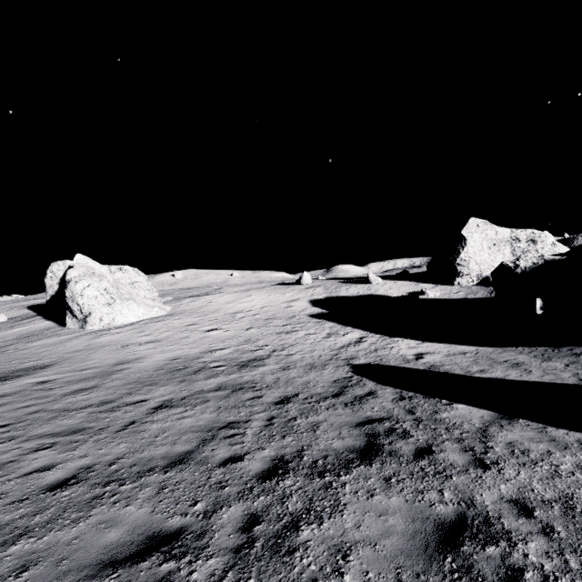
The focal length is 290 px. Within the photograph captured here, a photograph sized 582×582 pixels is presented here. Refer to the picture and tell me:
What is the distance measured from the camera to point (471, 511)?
14.4 feet

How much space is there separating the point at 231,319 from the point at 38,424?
1820cm

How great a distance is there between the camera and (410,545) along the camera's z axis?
3.83 meters

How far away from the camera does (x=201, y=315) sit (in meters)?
28.9

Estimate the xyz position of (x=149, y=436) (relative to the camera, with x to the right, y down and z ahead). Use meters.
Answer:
(-3.73, 3.82, 7.67)

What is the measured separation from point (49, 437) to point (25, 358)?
14856 mm

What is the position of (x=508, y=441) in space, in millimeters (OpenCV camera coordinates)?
(4926, 3404, 6582)

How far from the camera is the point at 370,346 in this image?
18.3 m

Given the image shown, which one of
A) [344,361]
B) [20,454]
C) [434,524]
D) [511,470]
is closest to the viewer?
[434,524]

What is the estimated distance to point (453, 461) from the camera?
5848 mm

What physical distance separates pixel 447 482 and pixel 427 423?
109 inches

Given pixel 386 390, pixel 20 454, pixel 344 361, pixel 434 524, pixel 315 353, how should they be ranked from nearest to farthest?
pixel 434 524 < pixel 20 454 < pixel 386 390 < pixel 344 361 < pixel 315 353

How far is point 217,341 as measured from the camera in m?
20.1

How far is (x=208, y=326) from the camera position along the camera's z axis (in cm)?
2472

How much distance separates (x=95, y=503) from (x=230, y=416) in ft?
13.4

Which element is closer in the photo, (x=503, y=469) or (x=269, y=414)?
(x=503, y=469)

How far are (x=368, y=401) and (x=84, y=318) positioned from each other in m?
28.3

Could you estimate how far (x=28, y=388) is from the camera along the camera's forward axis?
12.5 m

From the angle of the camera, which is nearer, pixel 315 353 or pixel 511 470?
pixel 511 470

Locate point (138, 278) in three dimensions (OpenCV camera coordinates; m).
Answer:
(-20.14, -1.62, 38.47)

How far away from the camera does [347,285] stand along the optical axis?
3750 cm

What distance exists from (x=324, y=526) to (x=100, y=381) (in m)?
12.5

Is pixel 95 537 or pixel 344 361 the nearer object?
pixel 95 537
